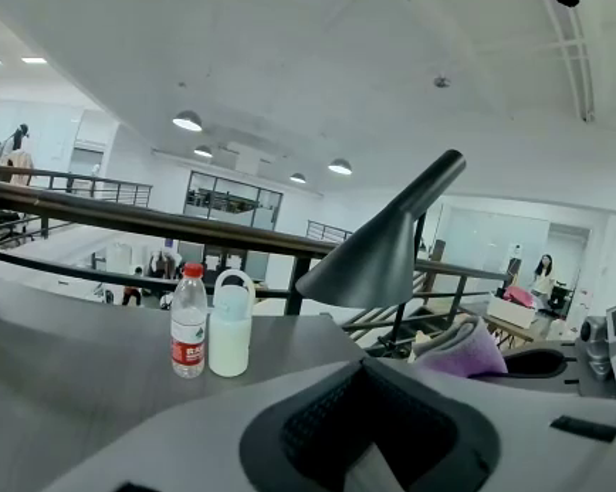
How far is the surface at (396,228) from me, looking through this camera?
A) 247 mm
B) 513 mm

A

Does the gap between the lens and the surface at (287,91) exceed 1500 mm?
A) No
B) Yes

B

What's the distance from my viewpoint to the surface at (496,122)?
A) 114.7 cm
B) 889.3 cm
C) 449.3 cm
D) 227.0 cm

D

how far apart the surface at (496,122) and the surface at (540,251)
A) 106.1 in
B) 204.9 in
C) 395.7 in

A

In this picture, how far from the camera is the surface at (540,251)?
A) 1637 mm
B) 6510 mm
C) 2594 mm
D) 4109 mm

C

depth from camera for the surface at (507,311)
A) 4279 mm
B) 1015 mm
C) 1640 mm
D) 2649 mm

B

